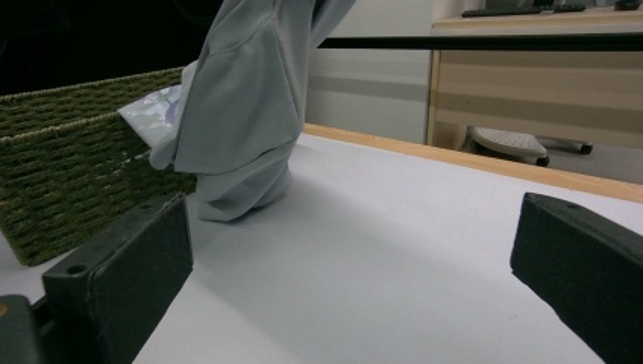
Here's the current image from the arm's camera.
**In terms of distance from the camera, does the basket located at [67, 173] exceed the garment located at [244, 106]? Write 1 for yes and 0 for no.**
1

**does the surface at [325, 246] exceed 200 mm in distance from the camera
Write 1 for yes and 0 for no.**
1

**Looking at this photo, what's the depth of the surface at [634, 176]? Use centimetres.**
150.1 cm.

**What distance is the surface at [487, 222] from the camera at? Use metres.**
0.323 m.

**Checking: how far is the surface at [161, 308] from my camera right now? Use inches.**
3.0 in.

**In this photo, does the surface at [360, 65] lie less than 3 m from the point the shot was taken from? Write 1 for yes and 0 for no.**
1

